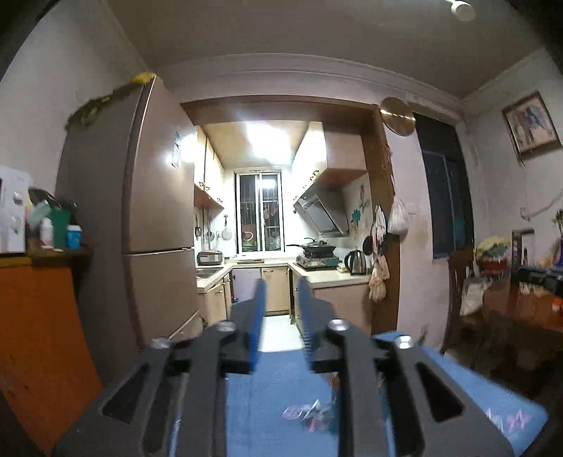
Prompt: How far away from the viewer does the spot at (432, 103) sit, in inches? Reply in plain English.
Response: From the viewpoint of this photo, the spot at (432, 103) is 58.5 in away.

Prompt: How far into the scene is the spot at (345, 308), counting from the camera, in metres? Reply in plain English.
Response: The distance between the lens and the spot at (345, 308) is 1.597 m.

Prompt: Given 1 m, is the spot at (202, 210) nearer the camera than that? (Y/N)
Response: N

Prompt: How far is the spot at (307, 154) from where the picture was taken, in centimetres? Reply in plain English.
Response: Relative to the camera, the spot at (307, 154) sits at a depth of 226.6 cm.

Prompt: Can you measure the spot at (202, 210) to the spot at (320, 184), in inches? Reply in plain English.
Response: A straight line from the spot at (202, 210) to the spot at (320, 184) would be 78.4 in long.

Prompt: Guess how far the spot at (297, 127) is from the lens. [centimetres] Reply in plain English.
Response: The spot at (297, 127) is at a depth of 221.7 cm.

